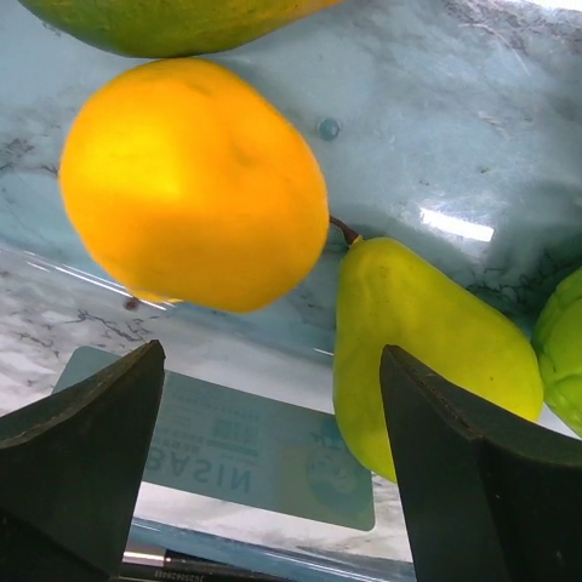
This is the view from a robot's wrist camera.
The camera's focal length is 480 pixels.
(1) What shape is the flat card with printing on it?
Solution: It is a rectangle with rounded corners.
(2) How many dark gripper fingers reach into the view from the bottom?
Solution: Two fingers
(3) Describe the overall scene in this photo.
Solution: A round orange-yellow fruit and a yellow-green pear lie on a marbled surface, with parts of other green produce at the top and right edges. A flat teal-grey card with faint printing sits below them. Dark gripper fingers reach in from the bottom of the view.
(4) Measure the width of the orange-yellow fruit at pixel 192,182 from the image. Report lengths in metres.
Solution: 0.074 m
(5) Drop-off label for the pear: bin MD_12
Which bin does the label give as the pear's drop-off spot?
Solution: Bin MD_12
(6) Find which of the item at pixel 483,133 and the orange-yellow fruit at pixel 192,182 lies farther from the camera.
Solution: the item at pixel 483,133
